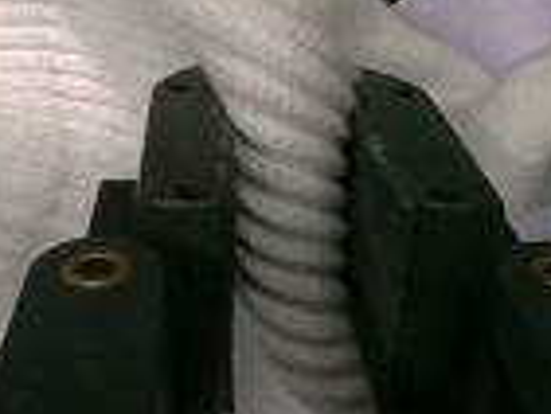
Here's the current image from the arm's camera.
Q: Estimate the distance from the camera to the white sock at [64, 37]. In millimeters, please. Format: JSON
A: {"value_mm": 123}
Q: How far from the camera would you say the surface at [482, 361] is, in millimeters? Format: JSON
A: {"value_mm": 79}
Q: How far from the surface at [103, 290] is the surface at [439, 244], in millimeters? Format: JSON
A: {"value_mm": 30}
